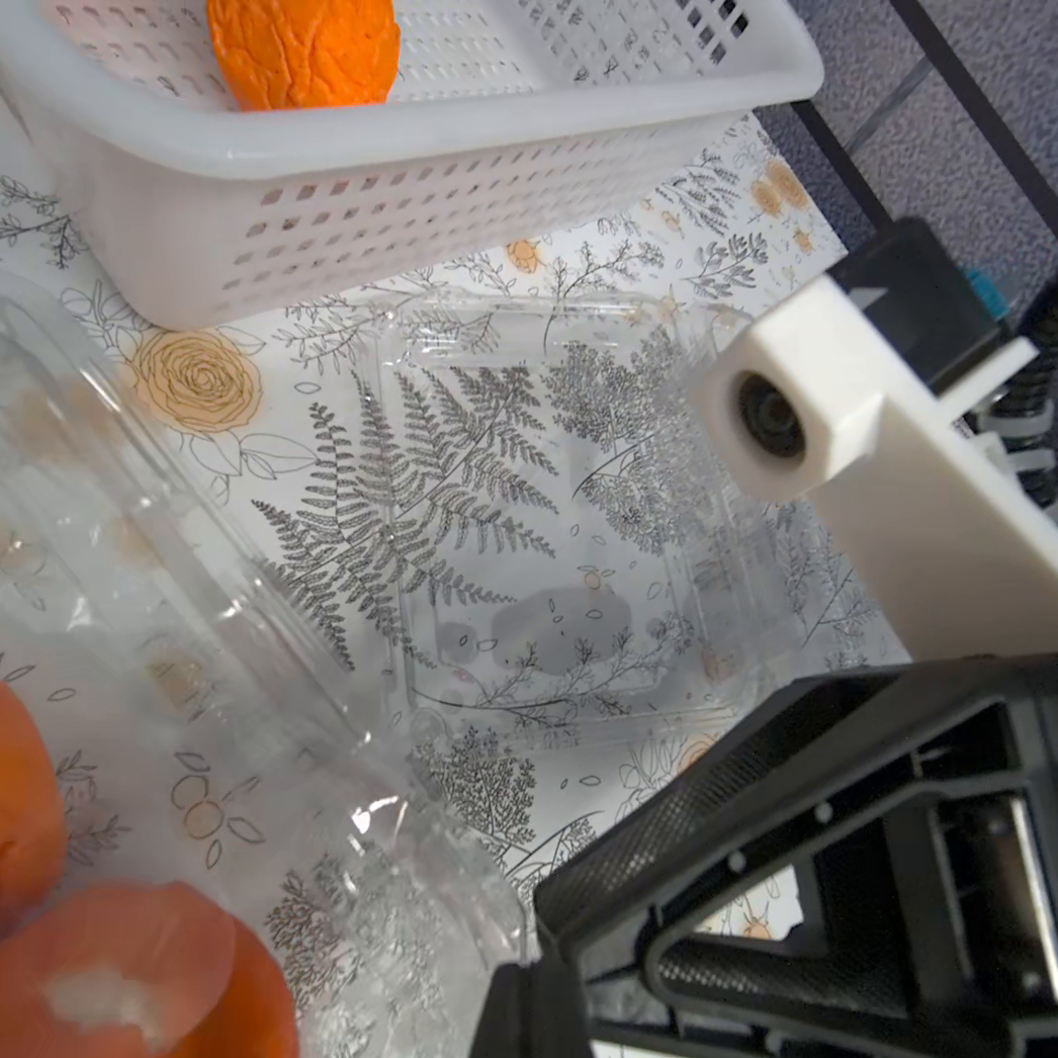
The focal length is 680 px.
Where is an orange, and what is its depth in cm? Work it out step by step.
Location: (302, 53)
Opposite edges: (215, 55), (399, 55)
Size in the image = 399 − 215 = 184 px
Real size ≈ 6.3 cm
Distance from the camera = focal length × real size ÷ size in the image = 680 × 6.3 ÷ 184 = 23.3 cm
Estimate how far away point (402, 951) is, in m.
0.196
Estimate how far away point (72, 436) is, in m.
0.202
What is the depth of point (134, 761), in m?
0.181
